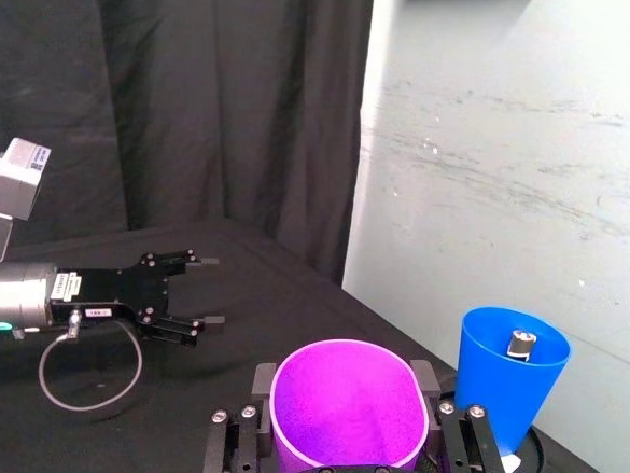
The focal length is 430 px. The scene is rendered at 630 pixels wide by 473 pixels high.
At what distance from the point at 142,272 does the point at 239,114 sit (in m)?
0.513

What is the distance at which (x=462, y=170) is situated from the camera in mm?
792

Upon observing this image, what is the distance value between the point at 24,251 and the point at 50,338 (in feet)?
1.007

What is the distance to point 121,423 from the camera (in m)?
0.392

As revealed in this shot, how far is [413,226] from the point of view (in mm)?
916

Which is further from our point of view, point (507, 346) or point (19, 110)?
point (19, 110)

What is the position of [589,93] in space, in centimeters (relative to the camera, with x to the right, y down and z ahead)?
(38.9, -20.3, 60.1)

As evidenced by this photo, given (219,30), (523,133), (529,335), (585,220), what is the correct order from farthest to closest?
(219,30)
(523,133)
(585,220)
(529,335)

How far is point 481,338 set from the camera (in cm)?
29.1

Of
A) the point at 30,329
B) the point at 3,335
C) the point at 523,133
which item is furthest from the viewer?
the point at 523,133

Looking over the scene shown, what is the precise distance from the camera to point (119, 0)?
671 millimetres

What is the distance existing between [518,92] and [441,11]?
220mm

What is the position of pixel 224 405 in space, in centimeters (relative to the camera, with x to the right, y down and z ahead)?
(-9.2, 17.1, 42.5)

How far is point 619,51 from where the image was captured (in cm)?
56.5

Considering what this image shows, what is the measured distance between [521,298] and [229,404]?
548 millimetres

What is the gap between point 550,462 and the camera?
0.387 meters

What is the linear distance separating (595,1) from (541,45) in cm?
8.1

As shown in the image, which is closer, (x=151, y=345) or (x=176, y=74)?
(x=151, y=345)

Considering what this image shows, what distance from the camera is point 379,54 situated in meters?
0.899

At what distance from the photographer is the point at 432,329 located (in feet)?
3.036

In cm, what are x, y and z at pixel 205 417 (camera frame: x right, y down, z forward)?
(-10.7, 17.6, 40.8)

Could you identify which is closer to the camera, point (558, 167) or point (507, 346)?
point (507, 346)

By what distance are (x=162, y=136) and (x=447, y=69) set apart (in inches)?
21.34
